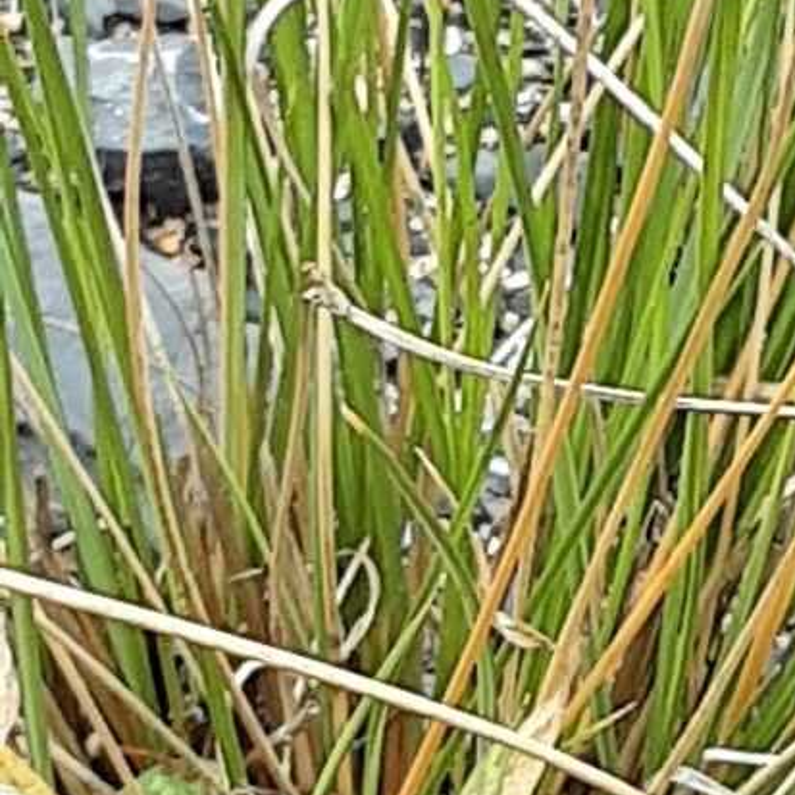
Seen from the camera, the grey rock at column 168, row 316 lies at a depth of 705 mm.
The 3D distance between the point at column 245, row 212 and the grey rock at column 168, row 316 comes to 170 mm.
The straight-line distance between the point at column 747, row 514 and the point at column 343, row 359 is 77 mm.
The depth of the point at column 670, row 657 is 560 mm.
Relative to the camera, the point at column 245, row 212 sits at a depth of 538 mm.
